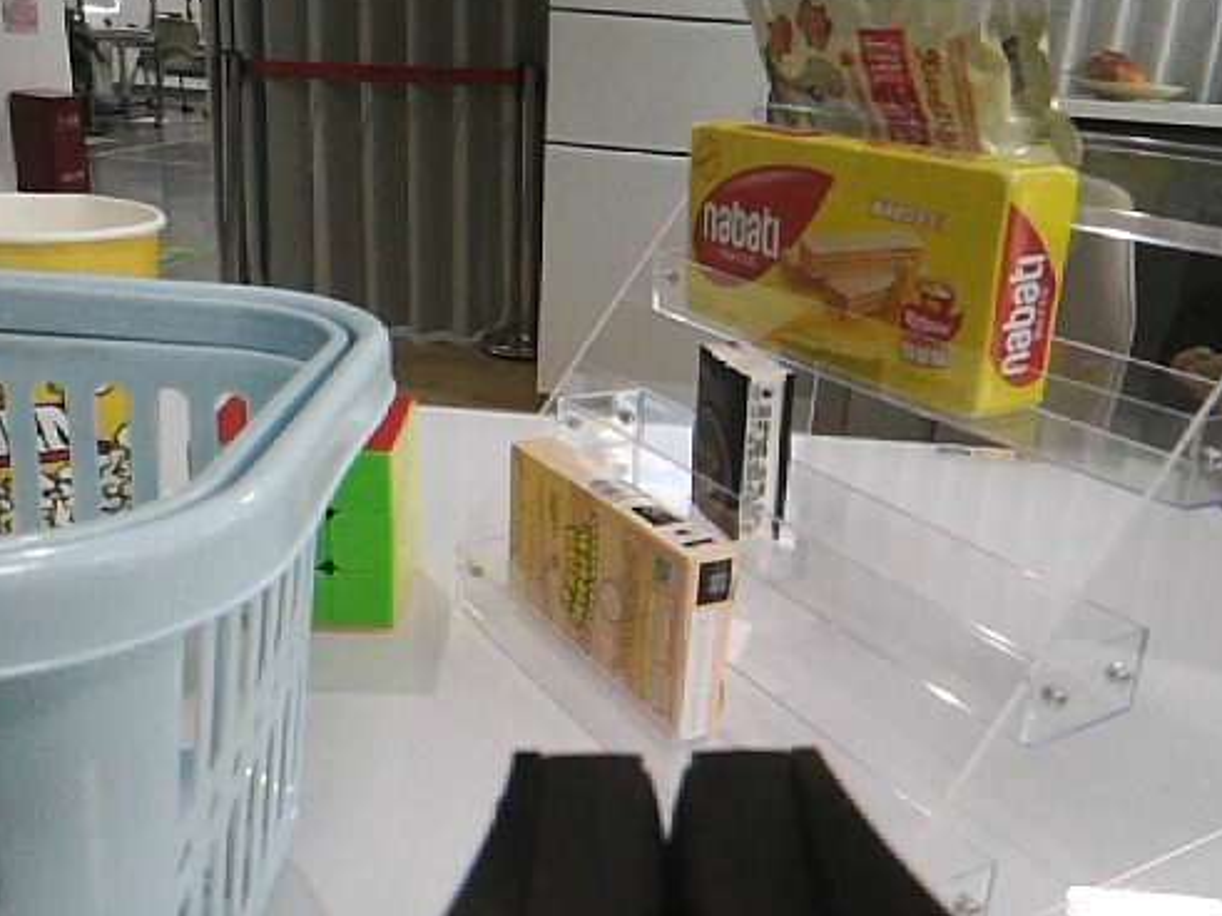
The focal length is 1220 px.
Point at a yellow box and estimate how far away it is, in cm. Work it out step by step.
Position in the image: (892, 265)
Endpoints: (856, 377), (888, 143)
Size in pixels = √((888 - 856)² + (377 - 143)²) = 236 px
Physical size ≈ 9.3 cm
Depth = focal length × physical size / size in pixels = 1220 × 9.3 / 236 = 48.1 cm
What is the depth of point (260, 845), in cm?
36.2
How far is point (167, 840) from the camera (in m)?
0.262
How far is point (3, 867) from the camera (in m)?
0.234
